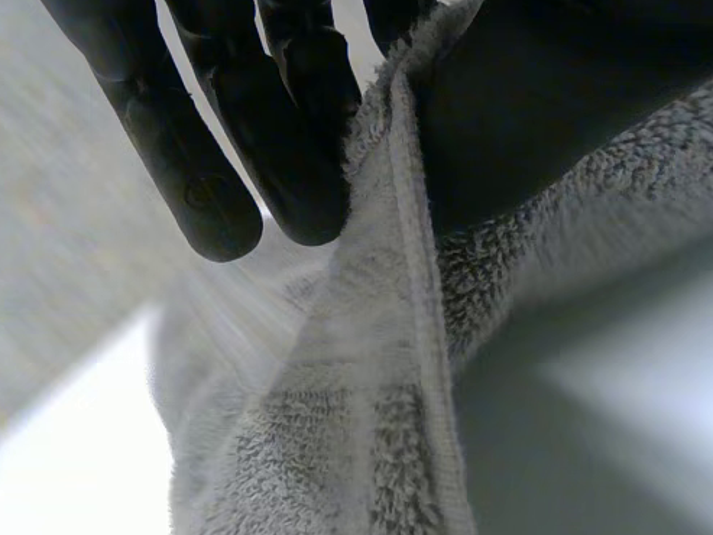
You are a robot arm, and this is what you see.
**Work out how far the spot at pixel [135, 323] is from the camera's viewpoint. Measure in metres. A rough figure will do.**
approximately 0.61 m

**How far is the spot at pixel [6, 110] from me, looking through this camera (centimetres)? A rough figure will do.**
approximately 54 cm

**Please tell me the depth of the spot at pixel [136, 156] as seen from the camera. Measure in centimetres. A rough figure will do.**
approximately 58 cm

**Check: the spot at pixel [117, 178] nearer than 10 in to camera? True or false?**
false

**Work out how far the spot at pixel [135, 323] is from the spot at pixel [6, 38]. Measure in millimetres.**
approximately 299 mm

